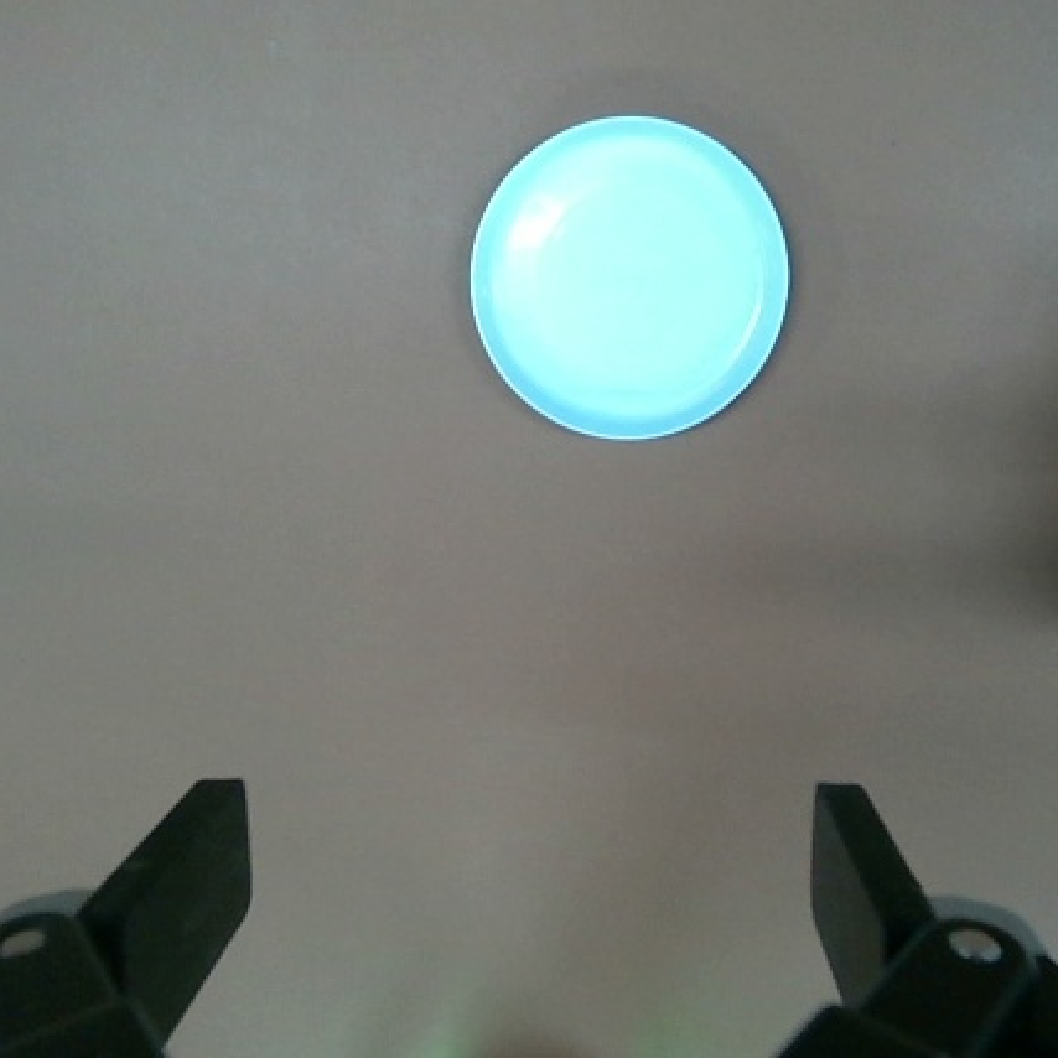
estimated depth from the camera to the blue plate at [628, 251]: 568 millimetres
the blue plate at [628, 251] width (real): 186 millimetres
